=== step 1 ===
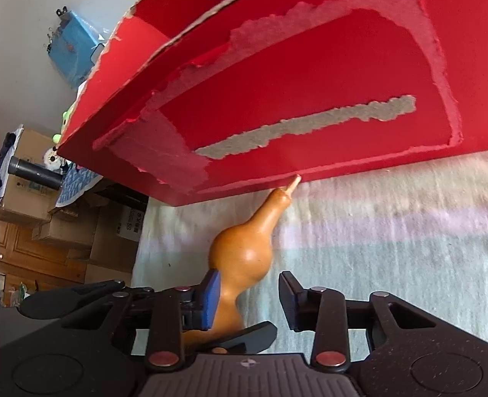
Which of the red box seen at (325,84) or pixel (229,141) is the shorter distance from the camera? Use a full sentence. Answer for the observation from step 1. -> In the comparison between the red box seen at (325,84) and pixel (229,141), the closer to the camera is the red box seen at (325,84).
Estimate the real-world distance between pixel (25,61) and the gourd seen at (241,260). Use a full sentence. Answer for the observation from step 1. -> The direct distance between pixel (25,61) and the gourd seen at (241,260) works out to 1.178 metres.
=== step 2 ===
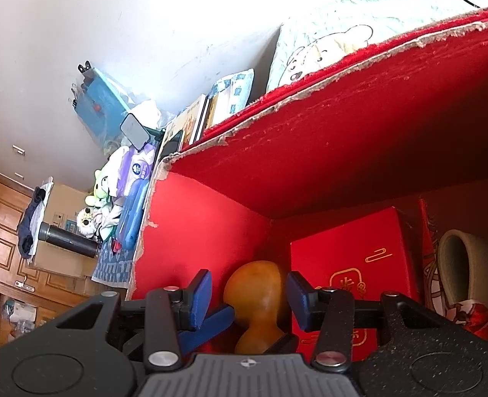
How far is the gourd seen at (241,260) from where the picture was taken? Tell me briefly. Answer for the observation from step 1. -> The depth of the gourd seen at (241,260) is 0.136 metres.
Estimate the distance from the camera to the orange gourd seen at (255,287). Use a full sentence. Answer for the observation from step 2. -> By my estimate, the orange gourd seen at (255,287) is 0.194 metres from the camera.
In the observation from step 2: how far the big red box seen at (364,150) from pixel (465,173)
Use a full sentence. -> distance from the big red box seen at (364,150) to pixel (465,173) is roughly 0.077 metres
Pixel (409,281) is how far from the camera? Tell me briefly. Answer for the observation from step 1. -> From the lens, pixel (409,281) is about 0.123 metres away.
